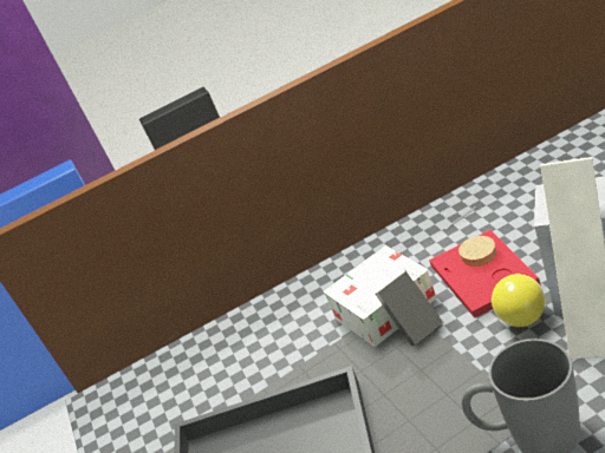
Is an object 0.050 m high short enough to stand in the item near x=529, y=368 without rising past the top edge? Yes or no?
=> yes
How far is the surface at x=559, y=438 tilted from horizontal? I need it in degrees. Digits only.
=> 84
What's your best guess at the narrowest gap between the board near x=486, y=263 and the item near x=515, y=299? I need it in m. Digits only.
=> 0.013
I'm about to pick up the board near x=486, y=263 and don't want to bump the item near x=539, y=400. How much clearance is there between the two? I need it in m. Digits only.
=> 0.183
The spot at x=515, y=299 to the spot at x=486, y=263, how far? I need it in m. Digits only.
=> 0.141
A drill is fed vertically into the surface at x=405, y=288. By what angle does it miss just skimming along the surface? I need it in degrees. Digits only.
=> 37
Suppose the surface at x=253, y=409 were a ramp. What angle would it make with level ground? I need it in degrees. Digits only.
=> 89
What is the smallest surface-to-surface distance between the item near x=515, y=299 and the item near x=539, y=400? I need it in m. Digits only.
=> 0.119
